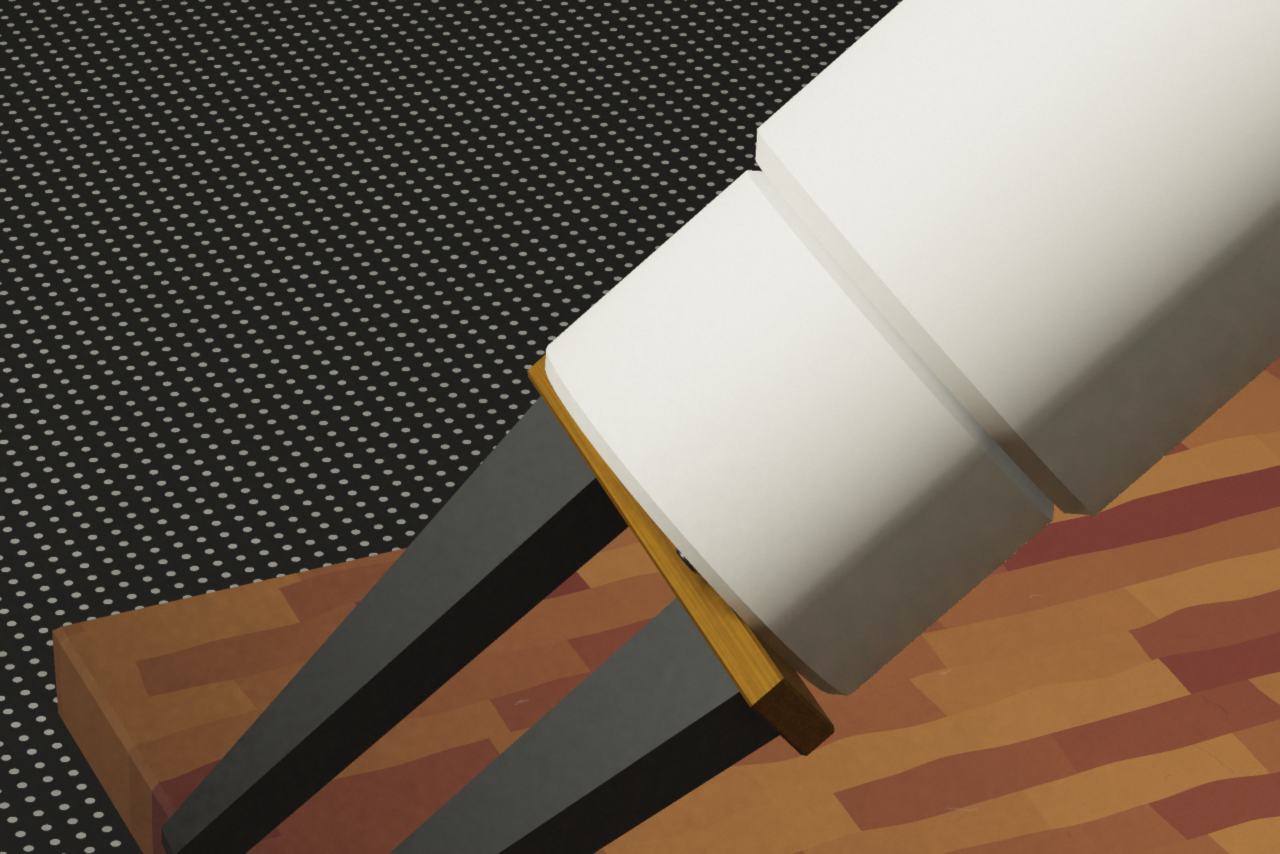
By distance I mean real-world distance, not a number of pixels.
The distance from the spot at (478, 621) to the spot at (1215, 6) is 14.3 cm.
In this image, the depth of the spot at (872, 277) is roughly 57.2 cm.
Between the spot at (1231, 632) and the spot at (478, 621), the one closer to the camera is the spot at (478, 621).
